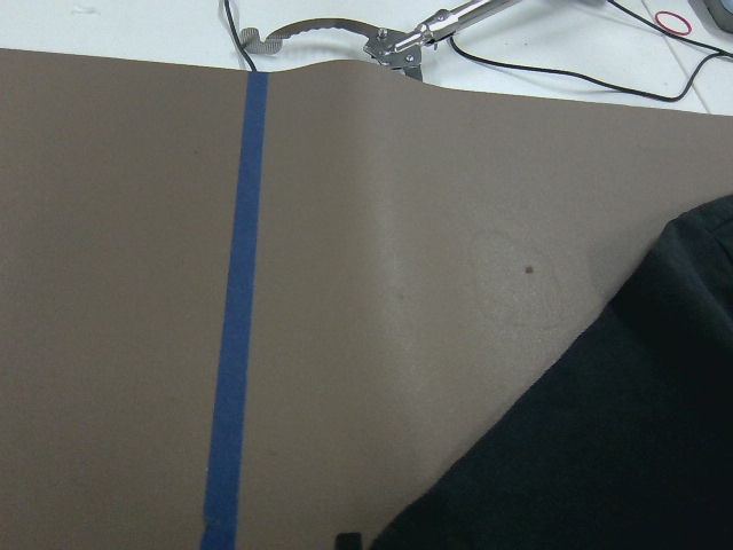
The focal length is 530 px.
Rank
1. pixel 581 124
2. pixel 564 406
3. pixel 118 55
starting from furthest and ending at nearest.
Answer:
1. pixel 118 55
2. pixel 581 124
3. pixel 564 406

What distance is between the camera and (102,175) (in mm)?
223

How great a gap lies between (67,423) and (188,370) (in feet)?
0.129

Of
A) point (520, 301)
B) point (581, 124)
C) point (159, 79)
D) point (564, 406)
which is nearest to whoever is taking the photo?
point (564, 406)

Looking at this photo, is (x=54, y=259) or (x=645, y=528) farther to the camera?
(x=54, y=259)

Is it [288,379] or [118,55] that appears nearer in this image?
[288,379]

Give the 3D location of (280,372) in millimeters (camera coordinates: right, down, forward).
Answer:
(-31, 33, 187)

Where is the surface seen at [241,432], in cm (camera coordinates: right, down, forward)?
(-4.1, 5.1, 17.5)

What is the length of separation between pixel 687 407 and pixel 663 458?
0.025 meters

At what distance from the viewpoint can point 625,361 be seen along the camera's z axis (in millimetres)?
210

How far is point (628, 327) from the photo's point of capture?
0.219m

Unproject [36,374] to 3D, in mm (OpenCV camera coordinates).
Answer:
(-109, 32, 175)

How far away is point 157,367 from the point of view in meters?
0.182

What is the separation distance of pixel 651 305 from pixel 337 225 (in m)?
0.135

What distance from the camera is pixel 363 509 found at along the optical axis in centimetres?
16.7

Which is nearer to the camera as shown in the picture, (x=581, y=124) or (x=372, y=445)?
(x=372, y=445)

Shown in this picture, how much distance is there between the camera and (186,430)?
0.566 feet

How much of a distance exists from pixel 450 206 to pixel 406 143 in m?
0.042

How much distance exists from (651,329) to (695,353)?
1.8 centimetres

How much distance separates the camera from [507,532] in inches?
6.63

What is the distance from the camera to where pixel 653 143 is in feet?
0.949

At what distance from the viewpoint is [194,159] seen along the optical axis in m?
0.235

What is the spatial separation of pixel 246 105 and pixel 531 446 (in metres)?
0.197
